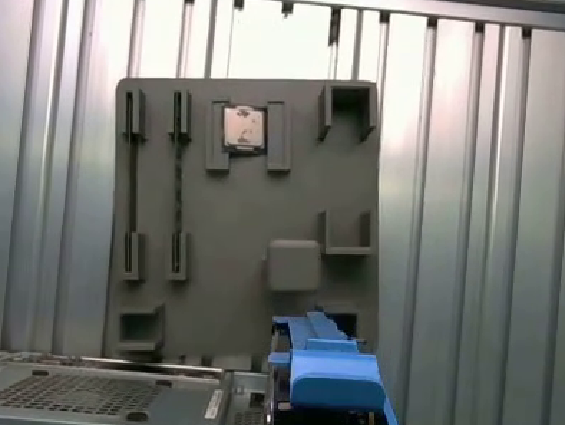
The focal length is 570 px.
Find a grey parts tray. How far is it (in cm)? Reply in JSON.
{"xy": [247, 198], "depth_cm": 44.6}
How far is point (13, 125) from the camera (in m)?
0.45
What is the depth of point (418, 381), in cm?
46.0
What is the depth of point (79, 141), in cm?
45.3
